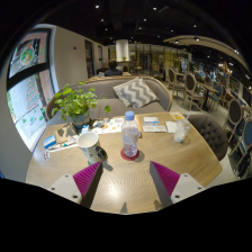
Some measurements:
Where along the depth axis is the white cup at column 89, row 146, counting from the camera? About 328 millimetres
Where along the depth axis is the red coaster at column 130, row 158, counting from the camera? About 436 millimetres
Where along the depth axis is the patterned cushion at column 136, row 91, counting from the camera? About 1283 millimetres
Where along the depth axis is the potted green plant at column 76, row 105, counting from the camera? About 498 millimetres
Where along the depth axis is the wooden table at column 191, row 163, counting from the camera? About 372 millimetres
